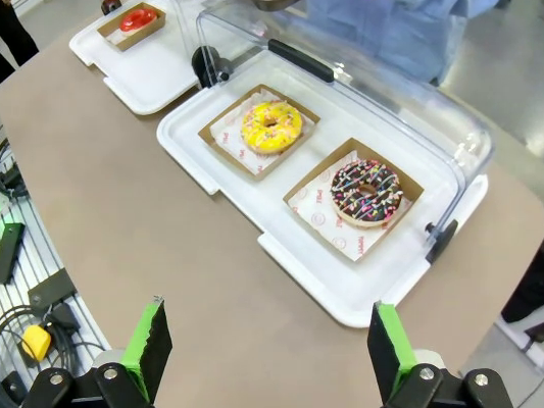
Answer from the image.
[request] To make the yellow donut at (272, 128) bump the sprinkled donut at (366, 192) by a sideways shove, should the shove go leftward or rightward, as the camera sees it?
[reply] rightward
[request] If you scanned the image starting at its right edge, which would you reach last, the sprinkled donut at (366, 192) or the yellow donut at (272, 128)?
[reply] the yellow donut
